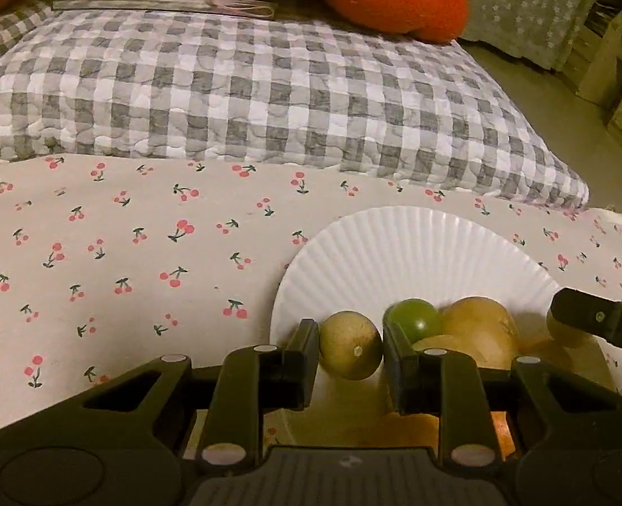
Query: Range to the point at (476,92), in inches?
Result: ~14 in
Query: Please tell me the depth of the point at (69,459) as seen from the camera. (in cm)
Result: ~6 cm
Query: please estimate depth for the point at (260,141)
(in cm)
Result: ~30 cm
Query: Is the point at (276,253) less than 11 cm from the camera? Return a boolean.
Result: false
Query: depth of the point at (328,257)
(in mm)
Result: ~204 mm
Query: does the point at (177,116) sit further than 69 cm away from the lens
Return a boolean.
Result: false
